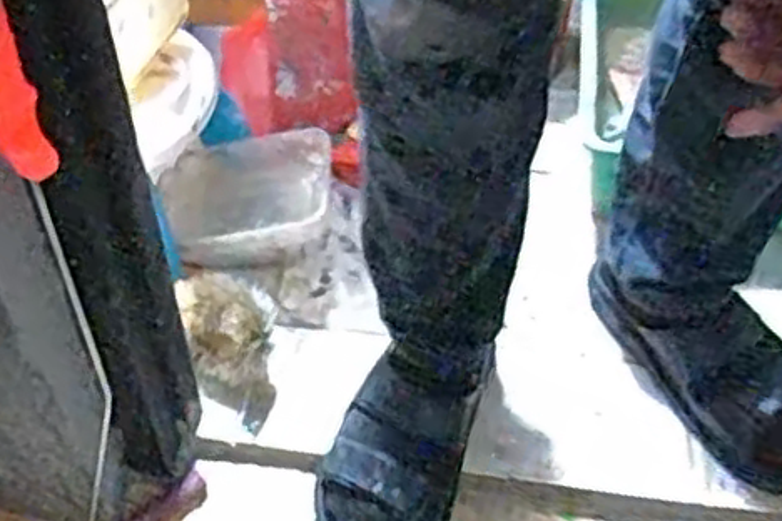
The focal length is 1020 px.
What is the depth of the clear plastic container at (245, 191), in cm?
109.1
